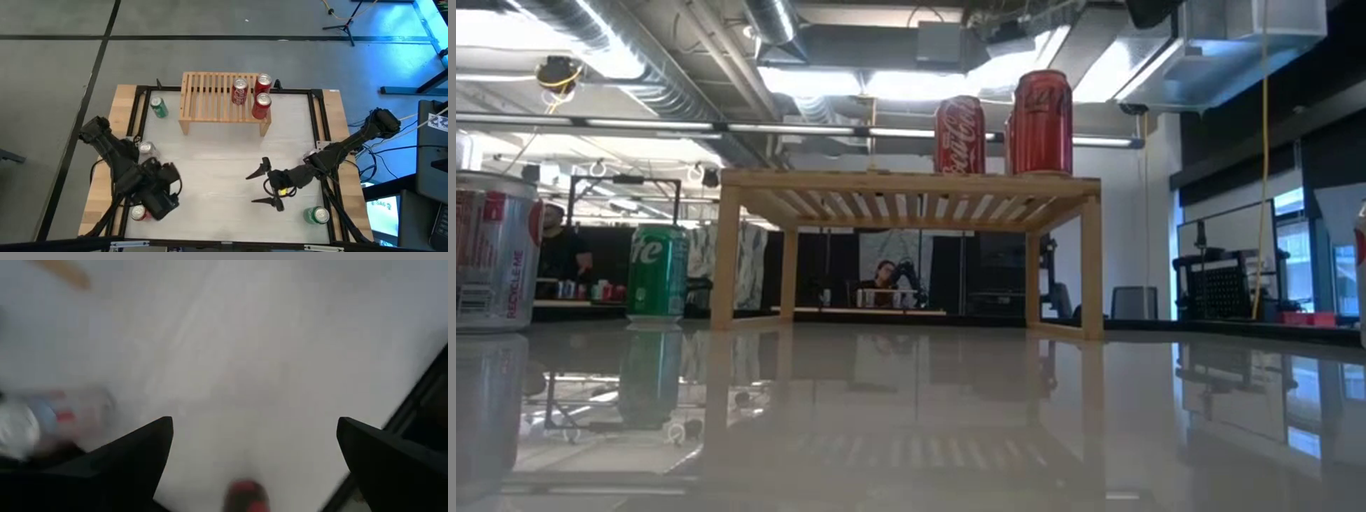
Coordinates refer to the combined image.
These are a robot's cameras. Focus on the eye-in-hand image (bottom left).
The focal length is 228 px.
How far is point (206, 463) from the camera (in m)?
0.328
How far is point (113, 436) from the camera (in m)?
0.333
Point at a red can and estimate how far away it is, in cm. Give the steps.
Location: (247, 498)
Edges: (225, 495), (267, 495)
Span in pixels = 267 - 225 = 42 px
Physical span ≈ 5.9 cm
Distance from the camera = focal length * physical span / span in pixels = 228 * 5.9 / 42 = 32.0 cm
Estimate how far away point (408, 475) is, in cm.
6.6
